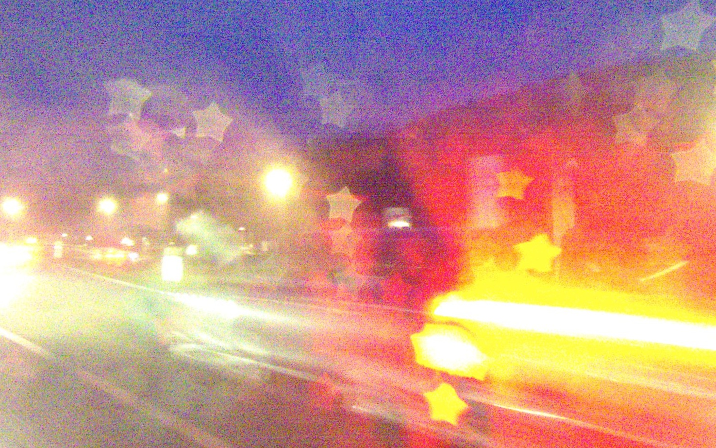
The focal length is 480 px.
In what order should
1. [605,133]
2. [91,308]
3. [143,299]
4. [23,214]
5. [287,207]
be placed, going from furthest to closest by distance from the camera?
[605,133], [287,207], [23,214], [143,299], [91,308]

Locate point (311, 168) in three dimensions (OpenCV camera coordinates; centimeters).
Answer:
(-505, -588, 5342)

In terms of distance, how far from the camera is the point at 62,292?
43.9 ft

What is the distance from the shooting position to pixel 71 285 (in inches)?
622

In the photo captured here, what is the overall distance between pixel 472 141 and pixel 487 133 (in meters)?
1.63

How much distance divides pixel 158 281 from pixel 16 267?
17.0ft

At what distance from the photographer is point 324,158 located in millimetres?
48177

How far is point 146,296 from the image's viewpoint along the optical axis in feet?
41.2

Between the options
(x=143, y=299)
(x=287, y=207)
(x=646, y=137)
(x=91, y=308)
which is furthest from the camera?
(x=646, y=137)

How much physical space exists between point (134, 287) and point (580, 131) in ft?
241

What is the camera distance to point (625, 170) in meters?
74.2

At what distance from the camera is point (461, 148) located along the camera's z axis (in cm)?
4145

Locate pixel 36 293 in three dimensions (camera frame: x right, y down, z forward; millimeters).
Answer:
(-8956, 1875, 13736)

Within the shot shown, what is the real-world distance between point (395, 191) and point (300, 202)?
1172cm

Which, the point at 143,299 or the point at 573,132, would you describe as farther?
the point at 573,132

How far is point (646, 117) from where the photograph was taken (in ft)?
228

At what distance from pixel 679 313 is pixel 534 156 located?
72.5 metres

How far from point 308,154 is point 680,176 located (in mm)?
58513

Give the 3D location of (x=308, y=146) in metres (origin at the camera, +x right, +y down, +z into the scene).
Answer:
(-5.37, -8.25, 53.47)

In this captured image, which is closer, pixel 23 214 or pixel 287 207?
pixel 23 214

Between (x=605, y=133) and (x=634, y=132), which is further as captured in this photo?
(x=605, y=133)

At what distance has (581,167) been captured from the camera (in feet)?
9.23

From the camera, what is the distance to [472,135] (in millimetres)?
43782
